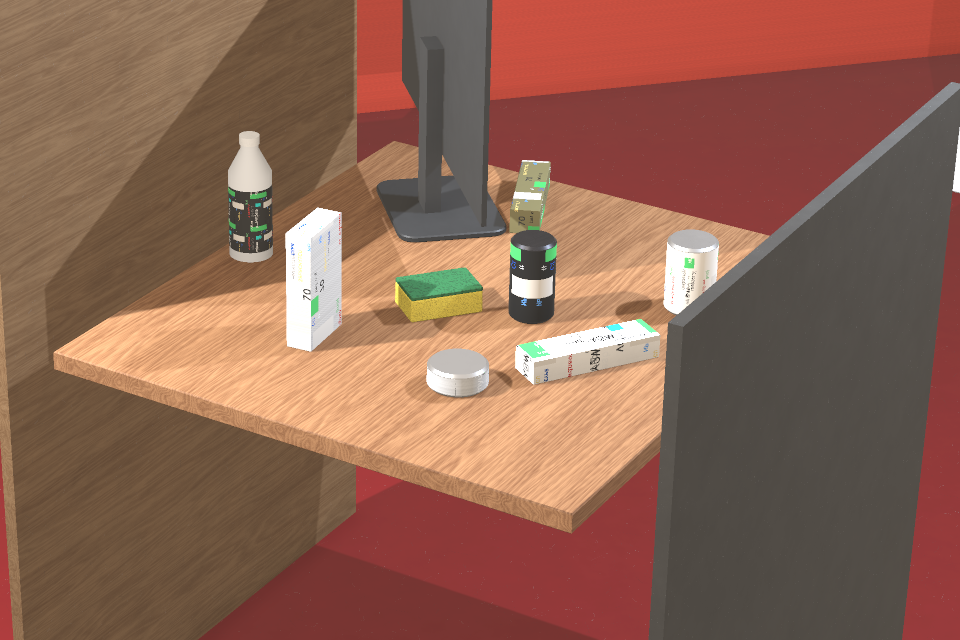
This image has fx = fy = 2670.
the monitor seen at (446, 123) observed depth	4.0 metres.
the box seen at (587, 351) z distance from camera	3.7 metres.
point (609, 112) distance to camera	6.5 metres.
farther target (point (329, 154), point (670, 567))	Point (329, 154).
